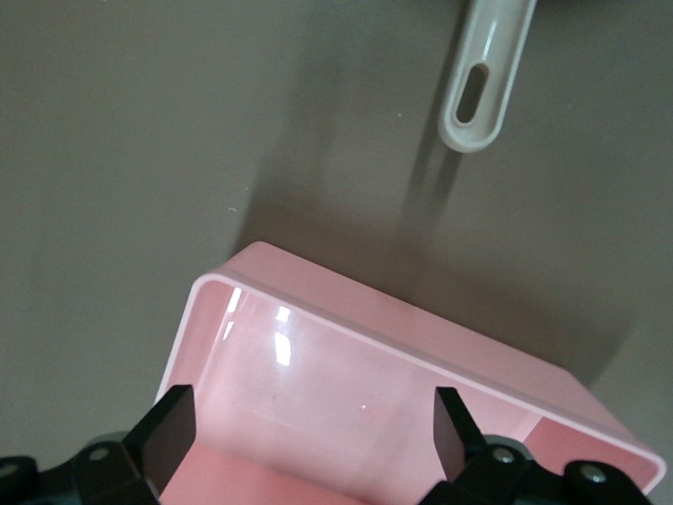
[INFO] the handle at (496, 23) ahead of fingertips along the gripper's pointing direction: 6 centimetres
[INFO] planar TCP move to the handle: Right 9 centimetres, up 18 centimetres
